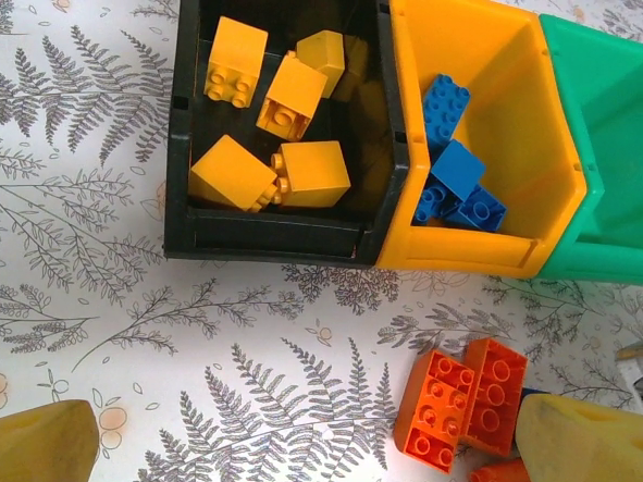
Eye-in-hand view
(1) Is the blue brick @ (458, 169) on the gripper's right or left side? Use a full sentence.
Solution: Relative to my fingers, the blue brick @ (458, 169) is on my right.
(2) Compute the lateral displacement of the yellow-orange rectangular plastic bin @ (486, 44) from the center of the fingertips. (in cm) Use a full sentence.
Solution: Lining my fingers up with the yellow-orange rectangular plastic bin @ (486, 44) takes a sideways move of 13.4 cm to the right.
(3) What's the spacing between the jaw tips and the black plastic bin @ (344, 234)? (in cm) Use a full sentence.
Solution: From the end effector fingertips to the black plastic bin @ (344, 234) it is 15.3 cm.
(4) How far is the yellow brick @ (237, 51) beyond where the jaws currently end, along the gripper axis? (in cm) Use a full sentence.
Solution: Measured along the approach axis, the fingertips are short of the yellow brick @ (237, 51) by 22.4 cm.
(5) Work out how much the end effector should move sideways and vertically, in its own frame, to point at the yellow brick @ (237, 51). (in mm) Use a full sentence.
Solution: To center the yellow brick @ (237, 51) on the tool axis, the gripper moves 41 mm to the left and 75 mm up.
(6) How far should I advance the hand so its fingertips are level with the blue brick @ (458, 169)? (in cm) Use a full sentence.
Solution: Along where the gripper points, the separation between its tips and the blue brick @ (458, 169) is 21.6 cm.
